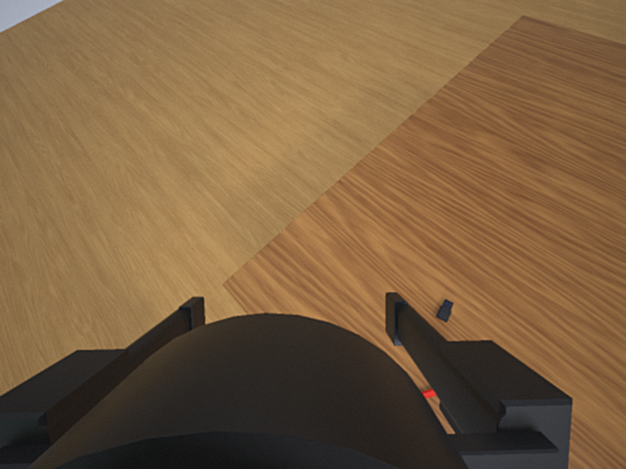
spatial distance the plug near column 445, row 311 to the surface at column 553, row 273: 168 mm.
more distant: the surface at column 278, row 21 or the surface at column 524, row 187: The surface at column 278, row 21.
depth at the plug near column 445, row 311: 380 mm.
